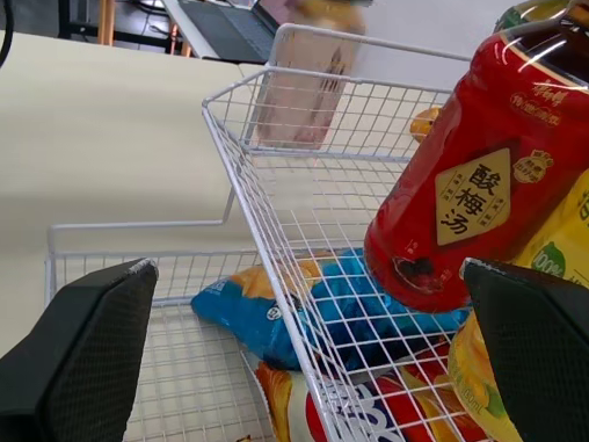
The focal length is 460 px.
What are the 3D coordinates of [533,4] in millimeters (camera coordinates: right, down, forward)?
(121, -109, 234)

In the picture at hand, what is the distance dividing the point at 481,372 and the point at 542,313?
0.108 meters

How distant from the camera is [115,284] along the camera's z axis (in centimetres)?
7.8

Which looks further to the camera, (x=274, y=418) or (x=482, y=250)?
(x=274, y=418)

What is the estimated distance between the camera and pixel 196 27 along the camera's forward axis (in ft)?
3.683

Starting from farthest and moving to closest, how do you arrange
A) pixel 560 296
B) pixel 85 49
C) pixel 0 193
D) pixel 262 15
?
pixel 262 15 → pixel 85 49 → pixel 0 193 → pixel 560 296

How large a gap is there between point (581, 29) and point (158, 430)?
0.287 m

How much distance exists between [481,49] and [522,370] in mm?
126

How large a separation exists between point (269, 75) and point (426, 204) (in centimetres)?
11.9

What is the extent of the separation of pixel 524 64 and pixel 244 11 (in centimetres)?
128.5

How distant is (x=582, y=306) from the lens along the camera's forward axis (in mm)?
73

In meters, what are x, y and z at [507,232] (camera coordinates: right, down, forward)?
(0.080, 0.004, 0.174)

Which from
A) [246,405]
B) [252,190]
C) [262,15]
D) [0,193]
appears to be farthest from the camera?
[262,15]

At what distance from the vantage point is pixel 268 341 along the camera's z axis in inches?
9.75

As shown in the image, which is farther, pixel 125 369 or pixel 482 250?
pixel 482 250

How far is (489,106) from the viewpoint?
0.523 feet

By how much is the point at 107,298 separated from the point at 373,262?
15.8 centimetres

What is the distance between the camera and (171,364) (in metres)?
0.308

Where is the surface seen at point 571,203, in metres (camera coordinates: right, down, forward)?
(0.086, -0.005, 0.143)

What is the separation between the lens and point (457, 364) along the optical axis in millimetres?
186

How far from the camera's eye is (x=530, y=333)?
7.9cm

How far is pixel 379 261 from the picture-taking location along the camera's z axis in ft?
0.691

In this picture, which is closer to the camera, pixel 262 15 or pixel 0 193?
pixel 0 193
